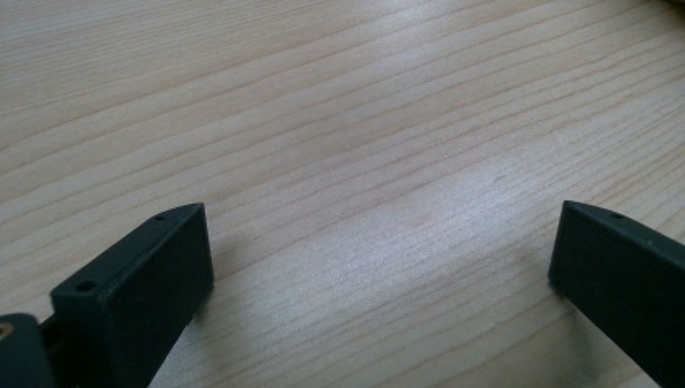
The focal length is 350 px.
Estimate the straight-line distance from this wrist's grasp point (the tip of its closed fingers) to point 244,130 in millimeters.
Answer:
52

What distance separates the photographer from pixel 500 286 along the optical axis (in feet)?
0.314

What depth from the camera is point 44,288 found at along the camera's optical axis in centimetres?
9.6

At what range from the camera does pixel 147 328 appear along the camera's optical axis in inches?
2.46

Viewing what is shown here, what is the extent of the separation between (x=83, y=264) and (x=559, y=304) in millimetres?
133

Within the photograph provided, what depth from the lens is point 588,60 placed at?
0.132 meters

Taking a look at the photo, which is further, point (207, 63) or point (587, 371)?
point (207, 63)

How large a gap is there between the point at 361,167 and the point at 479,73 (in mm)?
60

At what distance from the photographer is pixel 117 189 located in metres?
0.110

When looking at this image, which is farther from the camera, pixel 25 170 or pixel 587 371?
pixel 25 170

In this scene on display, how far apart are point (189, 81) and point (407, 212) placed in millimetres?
93

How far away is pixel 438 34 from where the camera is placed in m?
0.139

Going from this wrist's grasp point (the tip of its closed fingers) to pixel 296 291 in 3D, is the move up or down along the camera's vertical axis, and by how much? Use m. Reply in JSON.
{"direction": "down", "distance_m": 0.019}

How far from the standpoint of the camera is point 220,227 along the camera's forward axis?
0.104 metres

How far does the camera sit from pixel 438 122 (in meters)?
0.120

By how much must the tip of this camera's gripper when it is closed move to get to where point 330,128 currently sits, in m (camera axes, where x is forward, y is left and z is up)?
(0.006, 0.014, 0.030)

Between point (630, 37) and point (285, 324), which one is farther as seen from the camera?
point (630, 37)

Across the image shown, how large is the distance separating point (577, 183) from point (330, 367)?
0.303ft

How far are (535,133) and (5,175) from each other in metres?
0.174

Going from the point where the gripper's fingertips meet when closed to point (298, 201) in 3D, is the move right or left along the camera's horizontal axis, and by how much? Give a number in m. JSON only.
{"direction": "left", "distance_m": 0.023}

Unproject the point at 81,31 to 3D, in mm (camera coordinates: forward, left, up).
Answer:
(142, 107, 66)

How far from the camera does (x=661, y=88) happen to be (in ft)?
0.413

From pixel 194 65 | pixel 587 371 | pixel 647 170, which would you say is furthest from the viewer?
pixel 194 65

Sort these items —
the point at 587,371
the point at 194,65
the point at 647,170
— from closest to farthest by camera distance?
the point at 587,371, the point at 647,170, the point at 194,65

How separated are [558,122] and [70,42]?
187 mm

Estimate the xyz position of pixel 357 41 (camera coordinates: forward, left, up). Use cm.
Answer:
(13.8, -0.6, 6.0)

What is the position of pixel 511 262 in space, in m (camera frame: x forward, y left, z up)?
(0.099, -0.047, -0.019)
